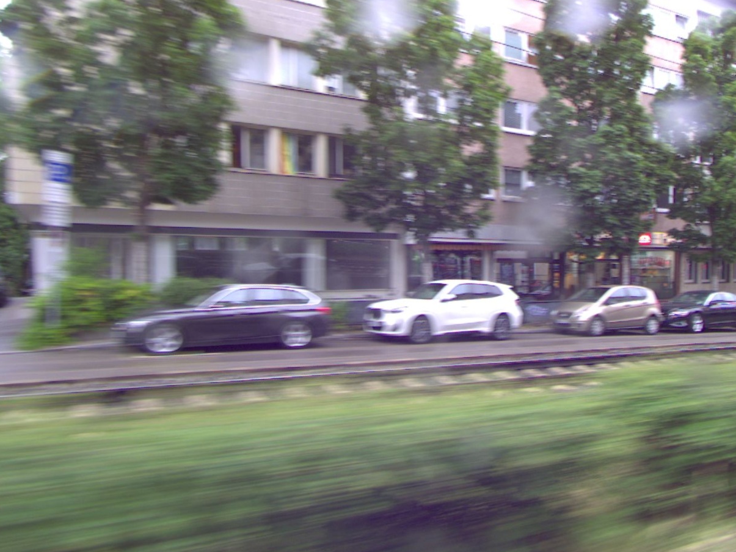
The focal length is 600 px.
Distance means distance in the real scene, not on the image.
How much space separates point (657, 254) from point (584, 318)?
50.0 feet

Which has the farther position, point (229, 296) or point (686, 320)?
point (686, 320)

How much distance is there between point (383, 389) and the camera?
7980 millimetres

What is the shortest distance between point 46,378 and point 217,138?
736cm

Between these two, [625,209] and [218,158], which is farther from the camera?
[625,209]

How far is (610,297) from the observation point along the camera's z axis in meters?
18.5

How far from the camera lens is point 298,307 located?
14.0 m

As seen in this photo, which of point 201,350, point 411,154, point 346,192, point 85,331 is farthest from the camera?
point 346,192

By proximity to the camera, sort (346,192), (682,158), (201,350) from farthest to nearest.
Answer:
(682,158)
(346,192)
(201,350)

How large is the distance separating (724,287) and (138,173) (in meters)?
31.8

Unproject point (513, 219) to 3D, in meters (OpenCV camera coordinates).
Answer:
(6.22, -2.33, 25.30)

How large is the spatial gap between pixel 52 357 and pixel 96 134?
5439 millimetres

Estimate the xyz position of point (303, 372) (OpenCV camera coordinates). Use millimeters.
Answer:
(-958, 1399, 9125)

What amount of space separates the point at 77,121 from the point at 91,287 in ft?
15.2

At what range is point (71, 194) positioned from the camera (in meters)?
16.0

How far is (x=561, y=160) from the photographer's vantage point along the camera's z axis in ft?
75.3

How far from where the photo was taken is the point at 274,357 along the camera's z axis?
1175 centimetres

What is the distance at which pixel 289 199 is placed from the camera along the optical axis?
68.5 ft

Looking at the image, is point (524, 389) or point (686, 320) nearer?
point (524, 389)

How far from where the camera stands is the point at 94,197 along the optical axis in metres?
14.8

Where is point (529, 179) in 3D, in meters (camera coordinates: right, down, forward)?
(5.92, -3.40, 21.60)

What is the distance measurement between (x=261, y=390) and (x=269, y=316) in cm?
509

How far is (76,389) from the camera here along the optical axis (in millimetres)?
8187
